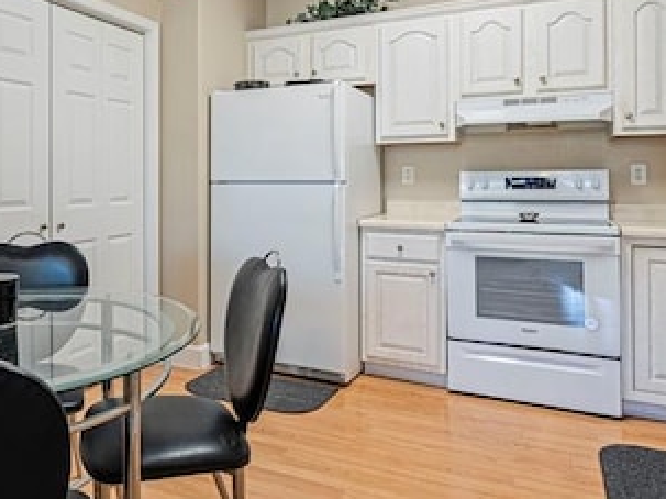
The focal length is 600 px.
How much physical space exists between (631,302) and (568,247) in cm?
37

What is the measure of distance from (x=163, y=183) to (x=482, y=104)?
6.30 feet

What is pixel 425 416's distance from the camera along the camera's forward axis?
3.14 meters

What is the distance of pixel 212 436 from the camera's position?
1625 mm

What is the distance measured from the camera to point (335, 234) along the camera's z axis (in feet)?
11.1

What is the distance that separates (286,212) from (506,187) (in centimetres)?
129

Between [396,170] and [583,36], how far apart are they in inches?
51.3

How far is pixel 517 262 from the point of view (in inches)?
129

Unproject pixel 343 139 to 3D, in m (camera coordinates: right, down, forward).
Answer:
(0.04, -0.62, 3.34)

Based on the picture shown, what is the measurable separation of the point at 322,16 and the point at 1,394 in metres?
3.53

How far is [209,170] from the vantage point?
3587 millimetres

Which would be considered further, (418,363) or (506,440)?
(418,363)

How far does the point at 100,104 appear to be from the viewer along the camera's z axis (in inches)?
121

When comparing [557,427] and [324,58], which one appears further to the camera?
[324,58]

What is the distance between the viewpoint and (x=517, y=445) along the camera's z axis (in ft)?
9.45

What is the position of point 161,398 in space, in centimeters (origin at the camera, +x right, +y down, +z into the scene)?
(-53, 45, 184)

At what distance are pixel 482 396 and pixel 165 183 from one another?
2104mm

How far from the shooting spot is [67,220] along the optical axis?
114 inches

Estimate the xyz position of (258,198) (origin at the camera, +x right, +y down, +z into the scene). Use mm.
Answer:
(-454, -305, 3506)

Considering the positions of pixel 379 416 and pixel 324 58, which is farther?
pixel 324 58

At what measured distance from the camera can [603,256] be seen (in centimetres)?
314
